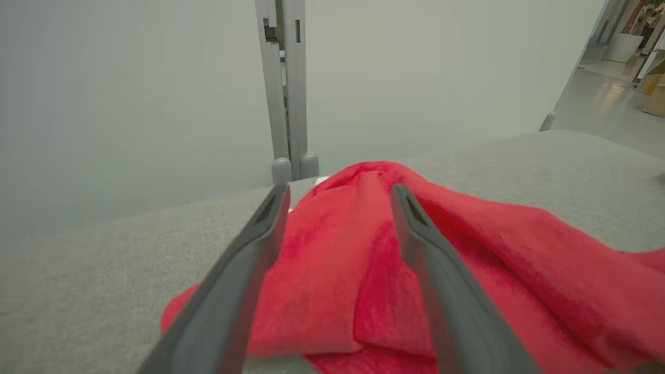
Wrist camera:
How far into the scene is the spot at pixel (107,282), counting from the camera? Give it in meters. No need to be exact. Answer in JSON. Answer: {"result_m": 0.15}
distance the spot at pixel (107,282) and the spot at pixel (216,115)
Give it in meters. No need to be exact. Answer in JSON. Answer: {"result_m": 0.35}
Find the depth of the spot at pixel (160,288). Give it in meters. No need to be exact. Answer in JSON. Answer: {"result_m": 0.15}
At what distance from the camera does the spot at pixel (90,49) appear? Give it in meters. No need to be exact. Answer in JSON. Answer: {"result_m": 0.32}
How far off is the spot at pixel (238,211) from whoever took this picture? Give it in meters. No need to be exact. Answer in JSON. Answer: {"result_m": 0.22}
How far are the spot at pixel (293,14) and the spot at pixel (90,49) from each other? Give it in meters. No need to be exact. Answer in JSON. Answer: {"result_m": 0.30}
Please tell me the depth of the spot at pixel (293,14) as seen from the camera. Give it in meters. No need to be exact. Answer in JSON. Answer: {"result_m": 0.41}
